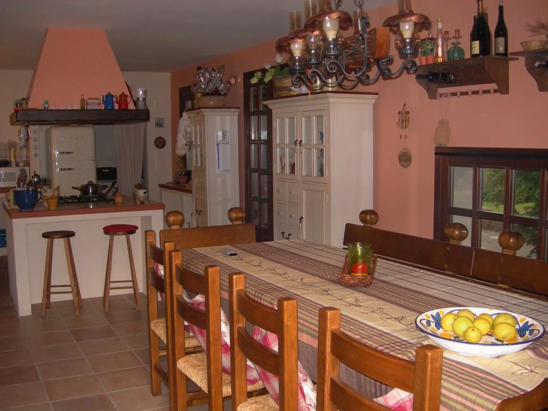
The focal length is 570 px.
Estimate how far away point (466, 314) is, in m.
1.742
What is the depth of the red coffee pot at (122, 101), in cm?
550.4
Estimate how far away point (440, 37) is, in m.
3.689
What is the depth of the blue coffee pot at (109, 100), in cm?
546.1
